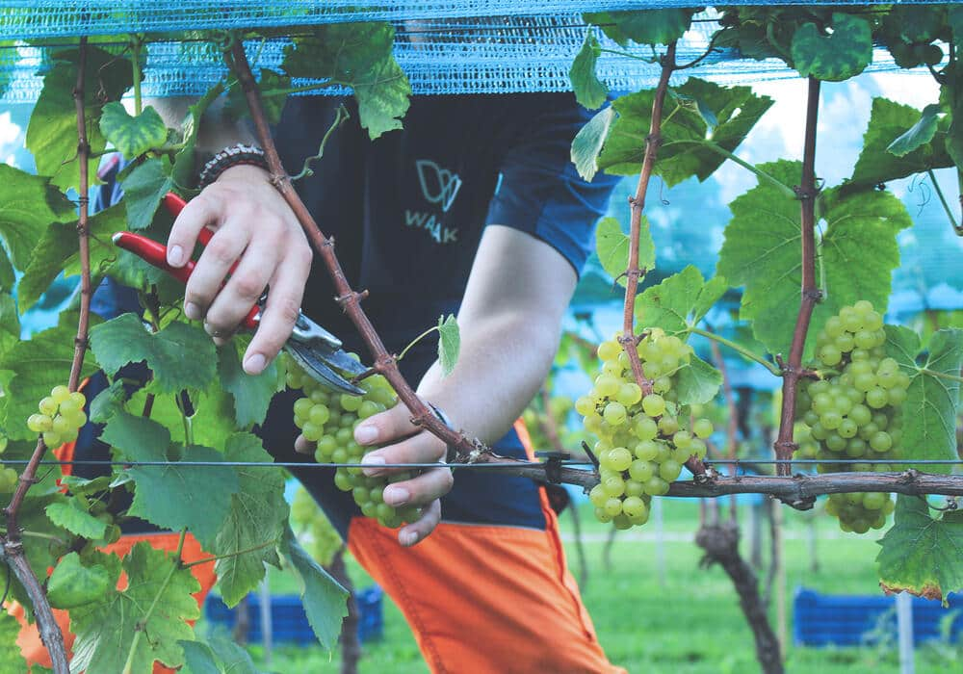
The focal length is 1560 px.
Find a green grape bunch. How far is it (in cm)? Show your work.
Location: (853, 411)
Opposite edges: (853, 305), (857, 532)
Span in the image = √((857 - 853)² + (532 - 305)²) = 227 px
Physical span ≈ 15.8 cm
Distance = focal length × physical span / span in the image = 1560 × 15.8 / 227 = 108.6 cm
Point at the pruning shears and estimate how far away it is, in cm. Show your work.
Location: (302, 335)
Opposite edges: (117, 233), (362, 389)
Span in the image = √((362 - 117)² + (389 - 233)²) = 290 px
Physical span ≈ 20.2 cm
Distance = focal length × physical span / span in the image = 1560 × 20.2 / 290 = 108.7 cm
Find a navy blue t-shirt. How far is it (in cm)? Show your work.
Location: (432, 240)
Opposite edges: (344, 532), (463, 97)
Span in the image = √((463 - 344)² + (532 - 97)²) = 451 px
Physical span ≈ 46.7 cm
Distance = focal length × physical span / span in the image = 1560 × 46.7 / 451 = 161.5 cm
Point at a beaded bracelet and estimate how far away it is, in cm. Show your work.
Location: (231, 161)
Opposite edges: (198, 178), (262, 149)
Span in the image = √((262 - 198)² + (178 - 149)²) = 70 px
Physical span ≈ 5.0 cm
Distance = focal length × physical span / span in the image = 1560 × 5.0 / 70 = 111.4 cm
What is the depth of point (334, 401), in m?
1.129
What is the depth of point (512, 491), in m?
1.645
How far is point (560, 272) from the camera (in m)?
1.513
